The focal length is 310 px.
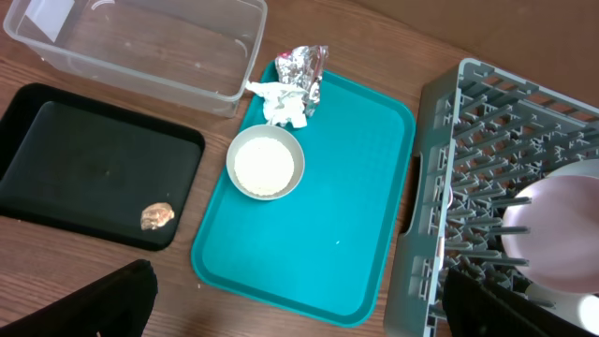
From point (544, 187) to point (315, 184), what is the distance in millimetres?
392

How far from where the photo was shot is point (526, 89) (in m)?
0.564

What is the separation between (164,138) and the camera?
488 millimetres

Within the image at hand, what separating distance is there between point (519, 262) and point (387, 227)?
0.222 metres

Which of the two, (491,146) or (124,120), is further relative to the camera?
(491,146)

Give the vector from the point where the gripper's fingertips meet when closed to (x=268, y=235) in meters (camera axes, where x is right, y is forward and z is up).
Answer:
(-0.051, 0.395, -0.073)

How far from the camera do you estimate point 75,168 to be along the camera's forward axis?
0.452 m

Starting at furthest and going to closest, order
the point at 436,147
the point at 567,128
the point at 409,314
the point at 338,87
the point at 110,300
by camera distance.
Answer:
the point at 567,128 → the point at 338,87 → the point at 436,147 → the point at 409,314 → the point at 110,300

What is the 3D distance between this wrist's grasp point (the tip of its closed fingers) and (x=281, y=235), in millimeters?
407

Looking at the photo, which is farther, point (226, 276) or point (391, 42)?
point (391, 42)

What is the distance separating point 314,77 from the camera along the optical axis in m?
0.520

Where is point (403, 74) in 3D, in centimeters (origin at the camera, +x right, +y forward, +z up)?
(21.2, 62.3, 19.5)

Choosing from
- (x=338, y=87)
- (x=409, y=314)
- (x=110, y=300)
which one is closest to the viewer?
(x=110, y=300)

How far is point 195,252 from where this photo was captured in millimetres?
448

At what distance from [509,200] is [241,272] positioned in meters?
0.488

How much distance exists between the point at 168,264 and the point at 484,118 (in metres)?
0.623

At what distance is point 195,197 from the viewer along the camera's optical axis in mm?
482

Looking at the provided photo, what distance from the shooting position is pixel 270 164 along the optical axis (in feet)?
1.653

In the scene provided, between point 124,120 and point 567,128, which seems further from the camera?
point 567,128

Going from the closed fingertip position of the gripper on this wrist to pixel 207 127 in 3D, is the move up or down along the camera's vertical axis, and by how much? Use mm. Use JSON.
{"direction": "up", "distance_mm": 103}

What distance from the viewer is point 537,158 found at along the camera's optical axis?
0.615 m

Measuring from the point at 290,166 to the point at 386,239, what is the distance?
0.206m

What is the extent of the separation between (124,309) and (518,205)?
24.73 inches

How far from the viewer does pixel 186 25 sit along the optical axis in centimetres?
54.3

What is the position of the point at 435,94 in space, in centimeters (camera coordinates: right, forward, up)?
(25.6, 57.3, 14.2)

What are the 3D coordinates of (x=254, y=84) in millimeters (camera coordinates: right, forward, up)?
(-76, 500, 139)

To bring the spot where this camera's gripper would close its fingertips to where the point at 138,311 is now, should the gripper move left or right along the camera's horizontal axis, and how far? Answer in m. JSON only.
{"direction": "left", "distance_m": 0.045}
